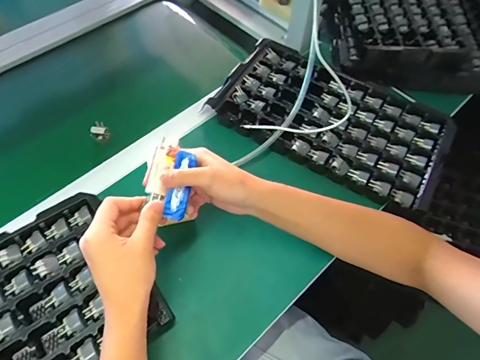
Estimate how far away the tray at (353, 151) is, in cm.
56.0
